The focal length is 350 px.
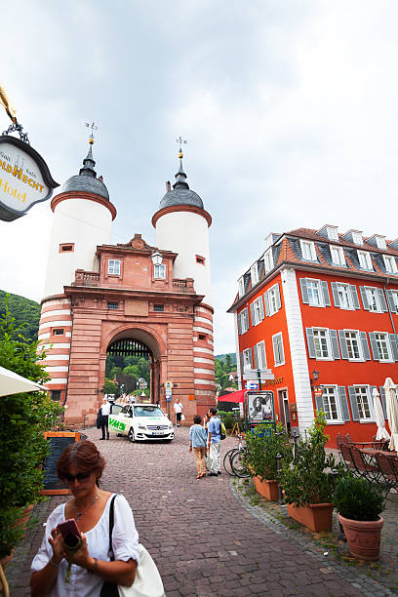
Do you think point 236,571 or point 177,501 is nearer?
point 236,571

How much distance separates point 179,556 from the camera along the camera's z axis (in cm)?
474

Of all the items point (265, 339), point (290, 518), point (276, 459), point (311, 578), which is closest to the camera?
point (311, 578)

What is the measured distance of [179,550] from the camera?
491 centimetres

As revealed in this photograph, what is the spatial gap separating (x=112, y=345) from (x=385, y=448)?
20348 millimetres

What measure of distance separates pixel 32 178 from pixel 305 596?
6597 millimetres

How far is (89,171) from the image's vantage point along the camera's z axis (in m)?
32.0

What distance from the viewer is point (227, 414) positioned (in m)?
26.6

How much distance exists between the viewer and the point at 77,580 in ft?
6.92

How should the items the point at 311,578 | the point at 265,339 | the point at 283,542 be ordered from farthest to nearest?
1. the point at 265,339
2. the point at 283,542
3. the point at 311,578

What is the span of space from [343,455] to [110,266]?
20.3 metres

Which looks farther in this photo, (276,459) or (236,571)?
(276,459)

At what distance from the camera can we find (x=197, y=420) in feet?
32.4

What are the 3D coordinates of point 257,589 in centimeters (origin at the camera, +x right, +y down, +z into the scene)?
(65, 328, 394)

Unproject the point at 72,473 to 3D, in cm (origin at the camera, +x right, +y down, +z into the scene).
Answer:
(-84, 116, 231)

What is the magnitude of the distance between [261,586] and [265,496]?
12.8 feet

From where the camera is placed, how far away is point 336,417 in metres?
19.2

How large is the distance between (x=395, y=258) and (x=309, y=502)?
2384 cm

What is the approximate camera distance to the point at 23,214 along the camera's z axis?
5164 mm

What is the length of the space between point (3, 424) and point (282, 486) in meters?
5.15

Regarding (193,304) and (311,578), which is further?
(193,304)

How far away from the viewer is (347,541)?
16.4ft

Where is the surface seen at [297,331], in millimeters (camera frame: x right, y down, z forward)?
(5544, 1848, 19734)
